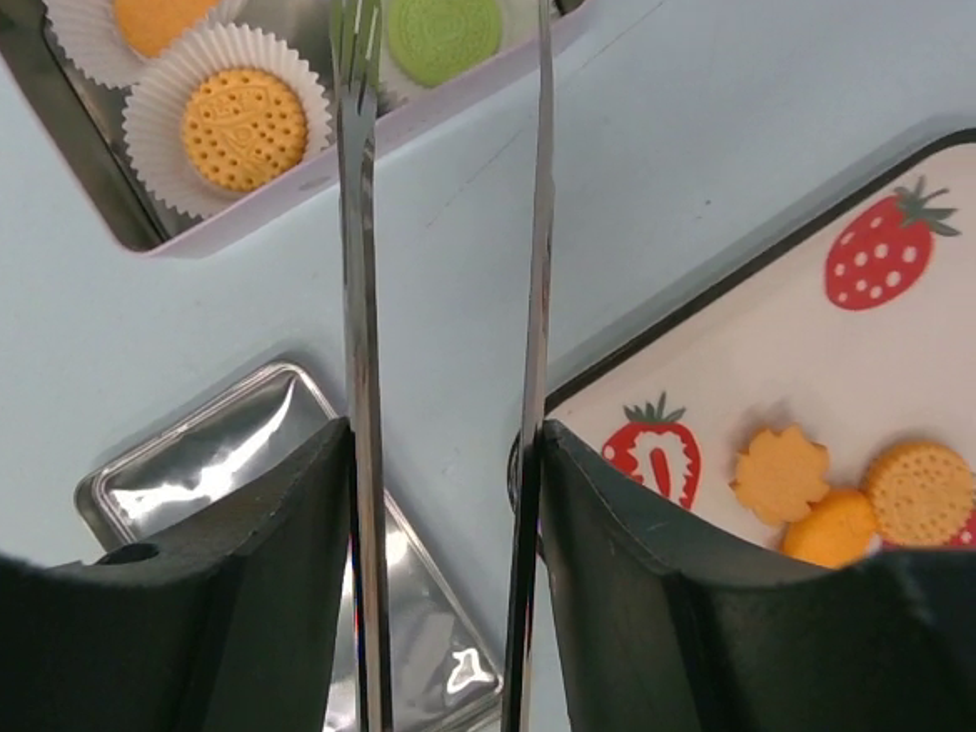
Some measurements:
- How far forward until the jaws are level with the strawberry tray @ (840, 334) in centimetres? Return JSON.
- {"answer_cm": 10.5}
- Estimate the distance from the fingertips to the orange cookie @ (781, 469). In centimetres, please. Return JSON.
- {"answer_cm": 19.5}
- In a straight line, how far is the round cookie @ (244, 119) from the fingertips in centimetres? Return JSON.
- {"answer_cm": 17.2}
